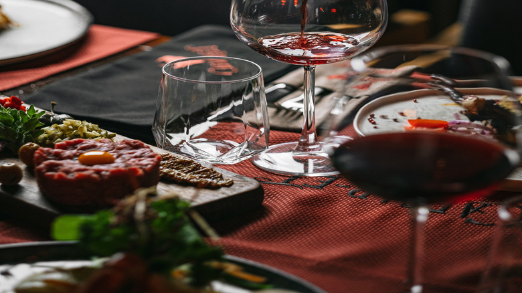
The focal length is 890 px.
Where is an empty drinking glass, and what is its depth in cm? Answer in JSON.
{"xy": [211, 109], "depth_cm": 68.7}
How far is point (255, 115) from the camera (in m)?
0.697
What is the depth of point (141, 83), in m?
0.884
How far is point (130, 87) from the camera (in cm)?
87.0
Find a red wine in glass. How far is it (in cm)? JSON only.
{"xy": [424, 166], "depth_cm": 48.3}
